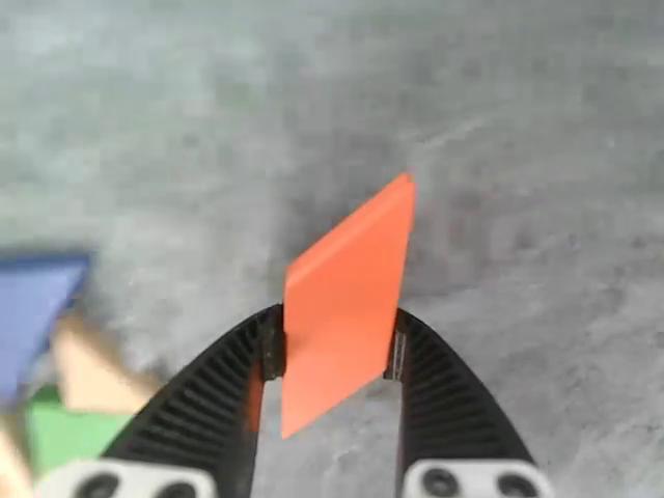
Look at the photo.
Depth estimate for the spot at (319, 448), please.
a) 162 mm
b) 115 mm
a) 162 mm
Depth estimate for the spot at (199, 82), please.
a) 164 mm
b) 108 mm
b) 108 mm
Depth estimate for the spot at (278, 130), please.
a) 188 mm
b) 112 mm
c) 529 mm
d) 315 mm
b) 112 mm
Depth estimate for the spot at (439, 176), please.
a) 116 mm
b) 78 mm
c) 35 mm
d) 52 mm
a) 116 mm
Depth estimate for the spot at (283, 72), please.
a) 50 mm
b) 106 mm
b) 106 mm
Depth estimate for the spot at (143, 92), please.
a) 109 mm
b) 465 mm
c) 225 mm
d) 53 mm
a) 109 mm
